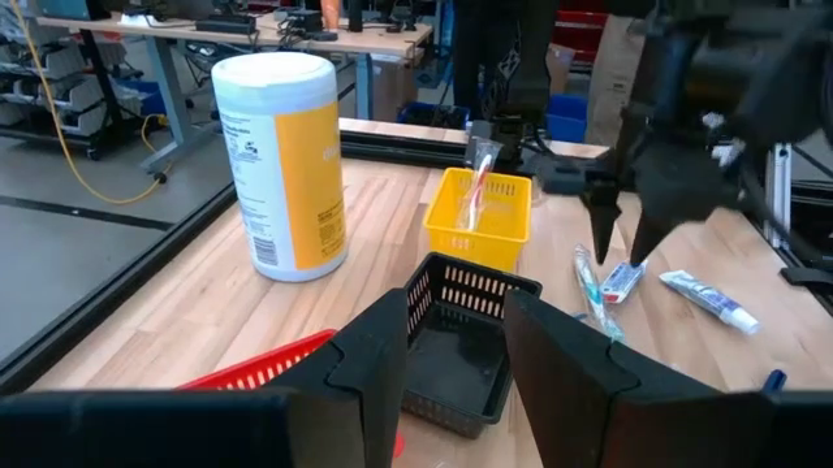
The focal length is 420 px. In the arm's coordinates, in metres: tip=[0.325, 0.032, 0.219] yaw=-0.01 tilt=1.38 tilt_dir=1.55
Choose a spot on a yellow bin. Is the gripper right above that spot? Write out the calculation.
Yellow bin: pixel (487, 246)
Spot straight below the gripper: below the picture
Error right in the picture ~ 0.070 m
Error up in the picture ~ 0.302 m
Picture right, in the arm's axes = (cos(yaw), sin(yaw)) = (cos(-0.01), sin(-0.01)) = (1.000, -0.010)
Picture up, in the arm's axes = (-sin(yaw), cos(yaw)) = (0.010, 1.000)
Move = error right * picture right + error up * picture up = 0.070 * (1.000, -0.010) + 0.302 * (0.010, 1.000) = (0.073, 0.301) m
Goal = tip + move = (0.325, 0.032) + (0.073, 0.301) = (0.398, 0.333) m
Length of the move = sqrt(0.073**2 + 0.301**2) = 0.310 m
Lined up (within 0.02 m)? 0.310 >= 0.02, so no
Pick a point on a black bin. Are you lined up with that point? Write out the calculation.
Black bin: pixel (458, 377)
Spot straight below the gripper: below the picture
Error right in the picture ~ 0.033 m
Error up in the picture ~ 0.165 m
Picture right, in the arm's axes = (cos(yaw), sin(yaw)) = (cos(-0.01), sin(-0.01)) = (1.000, -0.010)
Picture up, in the arm's axes = (-sin(yaw), cos(yaw)) = (0.010, 1.000)
Move = error right * picture right + error up * picture up = 0.033 * (1.000, -0.010) + 0.165 * (0.010, 1.000) = (0.035, 0.165) m
Goal = tip + move = (0.325, 0.032) + (0.035, 0.165) = (0.360, 0.197) m
Length of the move = sqrt(0.035**2 + 0.165**2) = 0.169 m
Lined up (within 0.02 m)? 0.169 >= 0.02, so no
